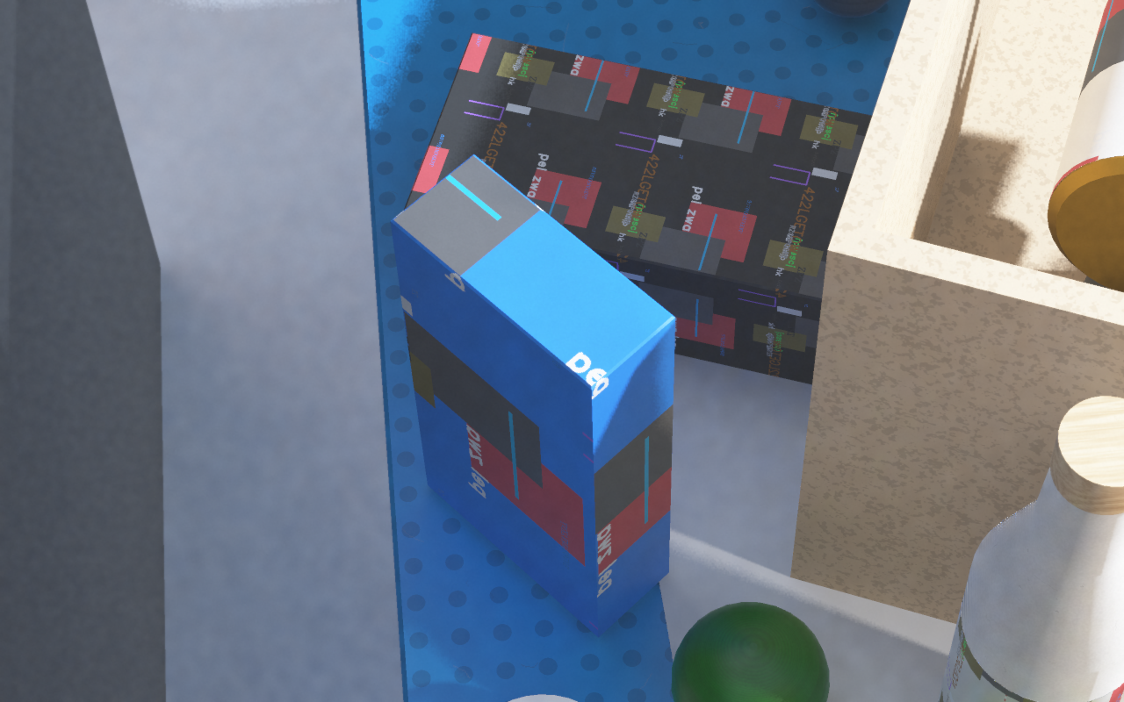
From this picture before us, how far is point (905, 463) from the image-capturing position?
2.848 feet

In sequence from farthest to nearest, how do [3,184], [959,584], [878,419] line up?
[3,184], [959,584], [878,419]

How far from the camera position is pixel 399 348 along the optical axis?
1025 mm

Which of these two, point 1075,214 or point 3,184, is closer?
point 1075,214

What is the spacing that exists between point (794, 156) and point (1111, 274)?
14.0 centimetres

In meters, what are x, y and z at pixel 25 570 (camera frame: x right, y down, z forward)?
(-0.259, 0.106, 1.226)

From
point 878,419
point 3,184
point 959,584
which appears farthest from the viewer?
point 3,184

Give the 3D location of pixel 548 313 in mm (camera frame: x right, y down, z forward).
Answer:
(-4, -12, 815)

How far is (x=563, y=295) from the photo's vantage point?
2.687 ft

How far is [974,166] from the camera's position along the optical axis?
106.1cm

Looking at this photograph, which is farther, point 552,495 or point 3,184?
point 3,184

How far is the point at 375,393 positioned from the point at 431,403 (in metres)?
0.878

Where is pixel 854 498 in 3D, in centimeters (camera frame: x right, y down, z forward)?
(10.4, 5.2, 89.9)

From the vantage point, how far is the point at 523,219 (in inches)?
32.88

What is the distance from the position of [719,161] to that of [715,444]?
11.1cm

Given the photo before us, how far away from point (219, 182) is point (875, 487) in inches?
42.84

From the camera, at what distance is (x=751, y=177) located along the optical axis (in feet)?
3.241

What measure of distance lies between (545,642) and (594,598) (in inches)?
1.46

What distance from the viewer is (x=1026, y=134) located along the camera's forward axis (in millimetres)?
1069

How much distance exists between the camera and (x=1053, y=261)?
3.393ft

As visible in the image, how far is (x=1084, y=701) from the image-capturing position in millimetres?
809

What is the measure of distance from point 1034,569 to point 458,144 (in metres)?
0.328

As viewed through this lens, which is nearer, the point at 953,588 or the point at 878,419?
the point at 878,419
